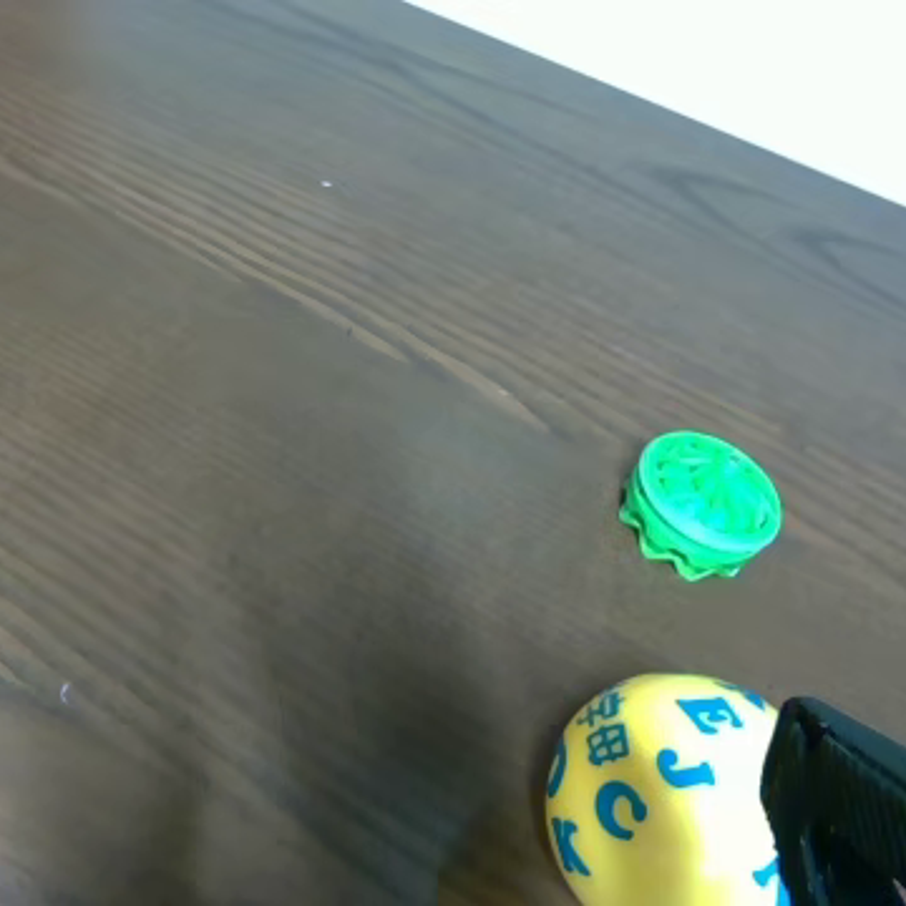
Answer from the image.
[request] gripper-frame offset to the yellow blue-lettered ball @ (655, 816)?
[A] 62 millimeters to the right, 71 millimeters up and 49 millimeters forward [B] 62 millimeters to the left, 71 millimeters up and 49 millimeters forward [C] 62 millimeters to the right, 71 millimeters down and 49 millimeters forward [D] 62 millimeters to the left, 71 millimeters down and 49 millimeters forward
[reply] [C] 62 millimeters to the right, 71 millimeters down and 49 millimeters forward
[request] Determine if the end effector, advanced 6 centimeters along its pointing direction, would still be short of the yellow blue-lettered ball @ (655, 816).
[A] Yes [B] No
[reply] [B] No
